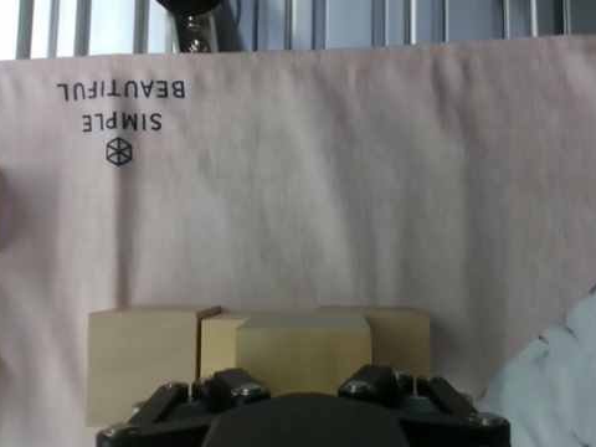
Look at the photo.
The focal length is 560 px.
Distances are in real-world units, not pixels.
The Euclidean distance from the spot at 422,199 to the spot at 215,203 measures 13.4 cm.
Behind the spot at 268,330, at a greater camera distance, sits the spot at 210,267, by 13.9 cm.
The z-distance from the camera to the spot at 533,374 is 34.6 cm.
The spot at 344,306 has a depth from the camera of 35.2 cm.
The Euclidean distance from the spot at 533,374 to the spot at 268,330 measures 20.6 cm.
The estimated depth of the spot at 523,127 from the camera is 35.9 cm.
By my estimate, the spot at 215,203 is 36.6 cm from the camera.
